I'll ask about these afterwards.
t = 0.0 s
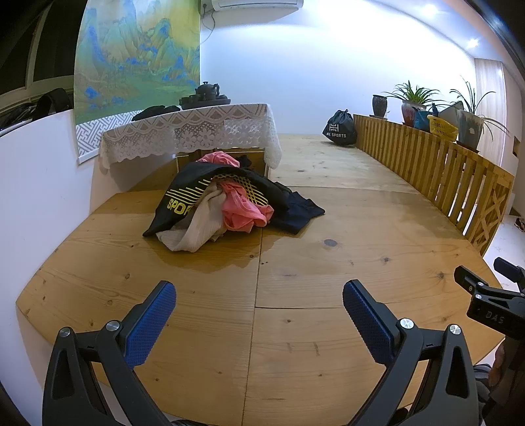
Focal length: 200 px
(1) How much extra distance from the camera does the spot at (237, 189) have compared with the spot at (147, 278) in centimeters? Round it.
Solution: 8 cm
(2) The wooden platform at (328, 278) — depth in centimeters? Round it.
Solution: 36 cm
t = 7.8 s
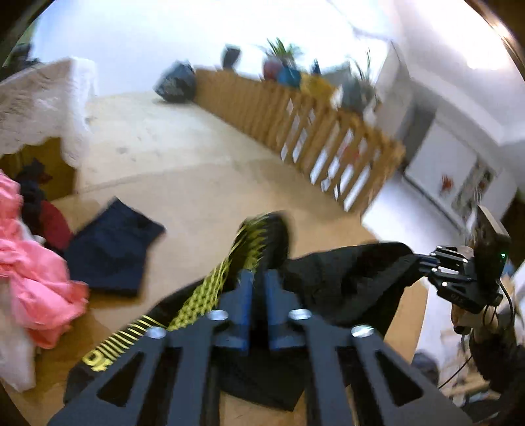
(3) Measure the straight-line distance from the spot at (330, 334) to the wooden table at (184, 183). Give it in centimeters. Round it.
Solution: 51 cm
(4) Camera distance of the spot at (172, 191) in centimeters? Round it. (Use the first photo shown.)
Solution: 45 cm
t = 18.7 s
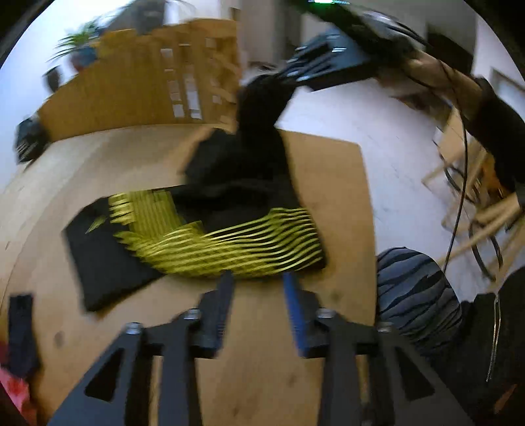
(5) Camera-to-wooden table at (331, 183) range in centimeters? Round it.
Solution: 32 cm
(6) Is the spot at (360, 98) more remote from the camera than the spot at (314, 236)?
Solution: yes
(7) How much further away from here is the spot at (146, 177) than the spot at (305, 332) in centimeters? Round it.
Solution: 28 cm
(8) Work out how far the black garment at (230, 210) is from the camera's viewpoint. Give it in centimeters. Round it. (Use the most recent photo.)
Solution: 26 cm
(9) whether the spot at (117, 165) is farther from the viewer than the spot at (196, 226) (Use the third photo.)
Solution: yes
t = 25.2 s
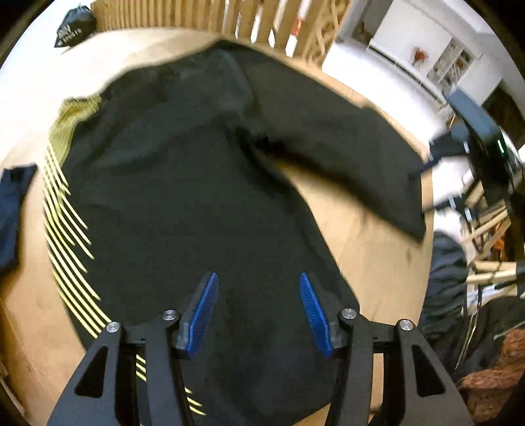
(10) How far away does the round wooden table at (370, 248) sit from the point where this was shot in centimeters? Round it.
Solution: 20 cm
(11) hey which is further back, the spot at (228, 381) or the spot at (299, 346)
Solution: the spot at (299, 346)
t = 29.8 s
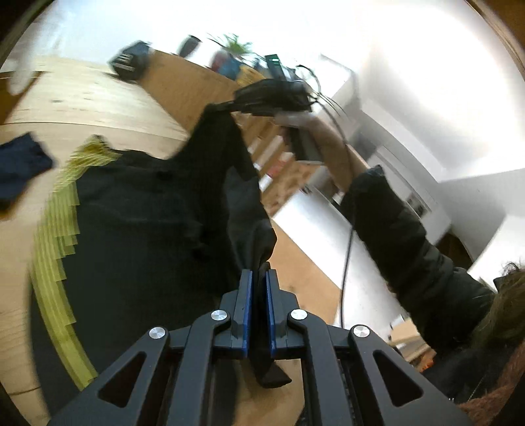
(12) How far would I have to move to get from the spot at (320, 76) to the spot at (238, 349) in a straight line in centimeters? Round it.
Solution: 354 cm
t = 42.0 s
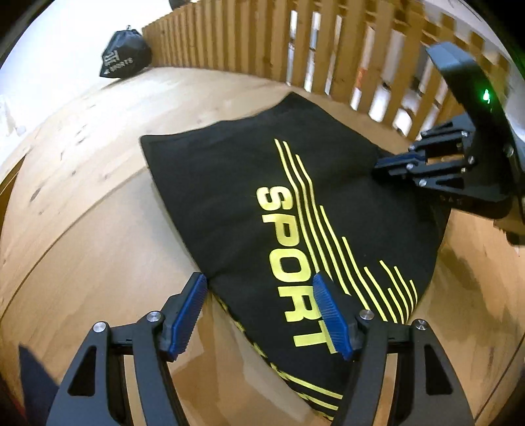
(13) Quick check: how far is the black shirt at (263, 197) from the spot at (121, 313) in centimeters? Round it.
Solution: 13 cm
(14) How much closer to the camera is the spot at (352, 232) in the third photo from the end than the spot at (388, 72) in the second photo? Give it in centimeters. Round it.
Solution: 183 cm
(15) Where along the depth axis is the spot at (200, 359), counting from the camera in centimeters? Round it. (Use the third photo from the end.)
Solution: 13 cm
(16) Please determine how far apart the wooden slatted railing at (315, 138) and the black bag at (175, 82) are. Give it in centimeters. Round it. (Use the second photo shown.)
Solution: 100 cm
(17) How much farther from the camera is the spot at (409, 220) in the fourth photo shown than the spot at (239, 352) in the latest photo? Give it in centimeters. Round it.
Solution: 13 cm
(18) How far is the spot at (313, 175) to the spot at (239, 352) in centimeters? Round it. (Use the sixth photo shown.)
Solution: 15 cm
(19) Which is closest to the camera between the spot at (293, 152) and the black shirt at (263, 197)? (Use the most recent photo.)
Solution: the black shirt at (263, 197)
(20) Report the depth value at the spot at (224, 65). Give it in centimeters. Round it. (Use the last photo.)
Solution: 44 cm
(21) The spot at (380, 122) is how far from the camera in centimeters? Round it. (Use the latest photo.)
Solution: 28 cm
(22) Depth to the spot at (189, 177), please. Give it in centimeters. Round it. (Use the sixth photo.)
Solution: 16 cm
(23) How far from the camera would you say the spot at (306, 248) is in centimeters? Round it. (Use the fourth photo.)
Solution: 19 cm
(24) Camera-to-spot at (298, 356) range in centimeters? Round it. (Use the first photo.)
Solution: 23 cm
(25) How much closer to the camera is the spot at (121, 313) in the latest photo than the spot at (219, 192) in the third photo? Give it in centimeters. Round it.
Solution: 16 cm
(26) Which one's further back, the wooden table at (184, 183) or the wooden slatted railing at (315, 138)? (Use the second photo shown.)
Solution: the wooden slatted railing
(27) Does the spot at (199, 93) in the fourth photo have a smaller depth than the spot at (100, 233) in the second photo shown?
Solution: yes
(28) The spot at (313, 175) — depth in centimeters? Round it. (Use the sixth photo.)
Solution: 17 cm
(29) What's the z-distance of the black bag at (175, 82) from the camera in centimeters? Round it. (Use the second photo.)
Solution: 98 cm
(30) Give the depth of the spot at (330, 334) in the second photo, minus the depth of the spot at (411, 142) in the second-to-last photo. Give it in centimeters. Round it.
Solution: -287 cm
